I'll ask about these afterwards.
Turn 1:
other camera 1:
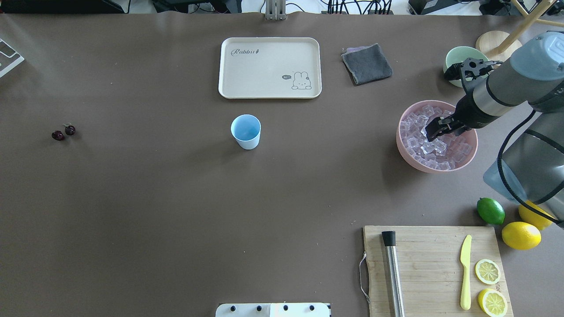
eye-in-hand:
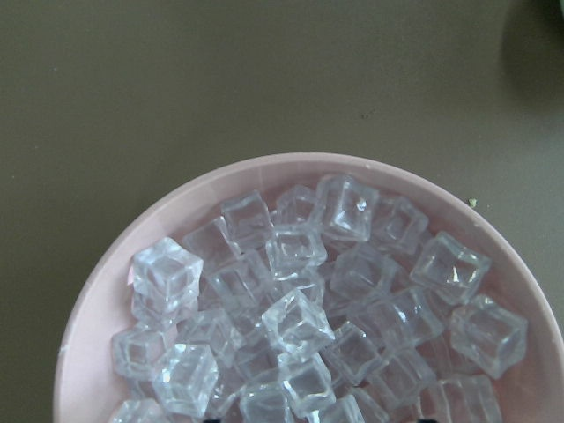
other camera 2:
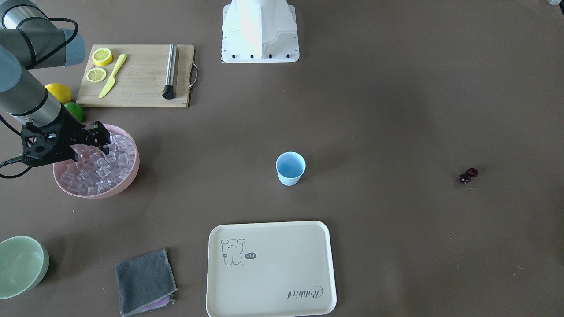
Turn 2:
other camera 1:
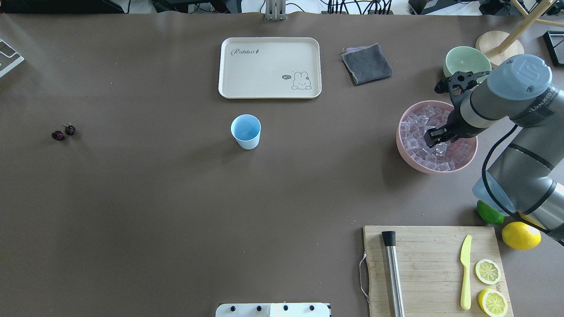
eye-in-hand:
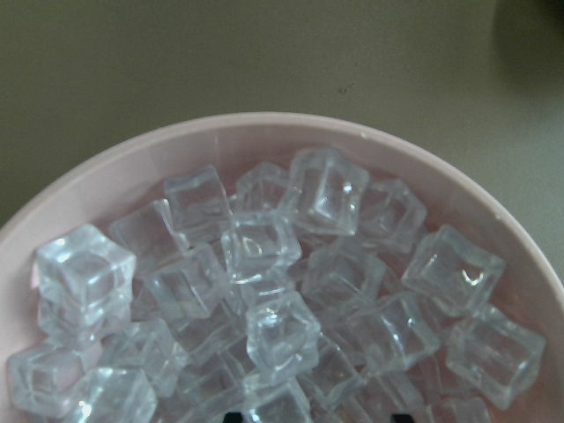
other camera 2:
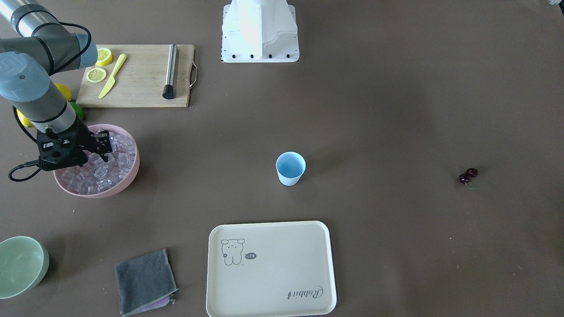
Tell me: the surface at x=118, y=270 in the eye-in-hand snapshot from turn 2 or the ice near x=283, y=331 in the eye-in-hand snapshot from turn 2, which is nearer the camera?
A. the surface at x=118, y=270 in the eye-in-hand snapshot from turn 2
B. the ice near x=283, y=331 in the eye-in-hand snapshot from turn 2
A

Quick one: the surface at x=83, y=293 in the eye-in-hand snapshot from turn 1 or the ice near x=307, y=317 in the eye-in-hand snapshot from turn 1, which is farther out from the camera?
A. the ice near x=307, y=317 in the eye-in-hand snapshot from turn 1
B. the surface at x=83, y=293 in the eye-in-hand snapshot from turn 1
A

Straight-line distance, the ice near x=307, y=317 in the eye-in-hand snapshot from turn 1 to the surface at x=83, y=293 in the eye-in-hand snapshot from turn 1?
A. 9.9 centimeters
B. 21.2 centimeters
A

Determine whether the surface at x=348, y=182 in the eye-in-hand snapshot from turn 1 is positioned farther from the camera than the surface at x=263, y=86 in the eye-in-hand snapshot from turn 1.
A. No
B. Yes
A

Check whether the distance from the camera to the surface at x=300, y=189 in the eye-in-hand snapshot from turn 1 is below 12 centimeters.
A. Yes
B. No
B

